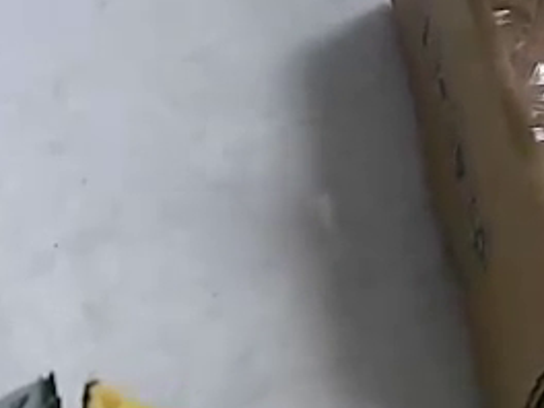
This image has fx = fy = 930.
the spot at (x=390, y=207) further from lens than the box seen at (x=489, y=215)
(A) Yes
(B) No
(A)
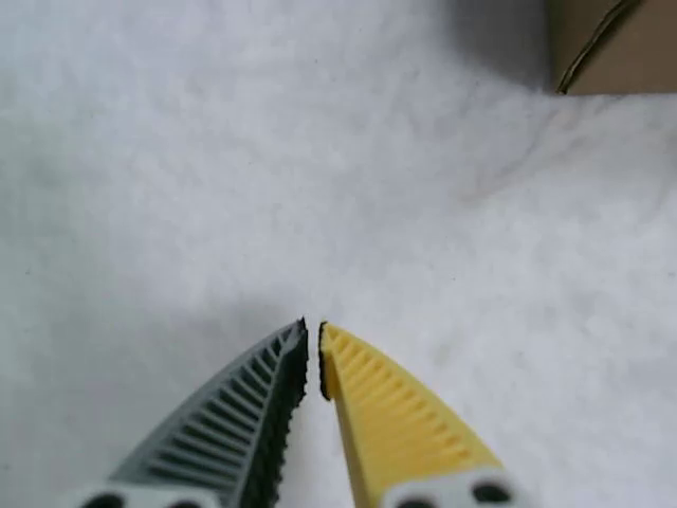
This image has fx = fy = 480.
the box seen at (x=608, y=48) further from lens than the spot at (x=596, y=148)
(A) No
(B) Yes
(A)
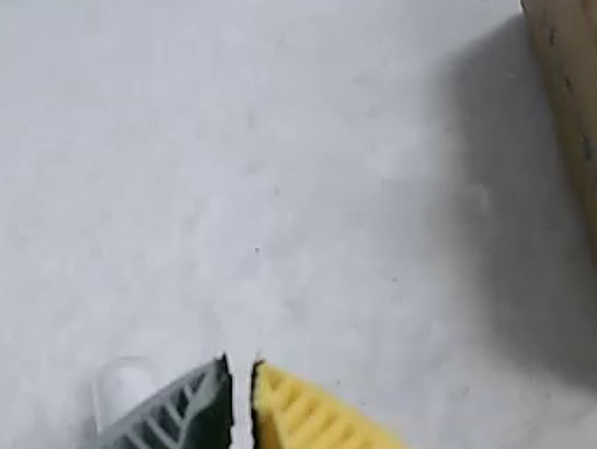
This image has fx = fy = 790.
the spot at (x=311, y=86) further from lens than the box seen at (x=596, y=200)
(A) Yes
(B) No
(A)
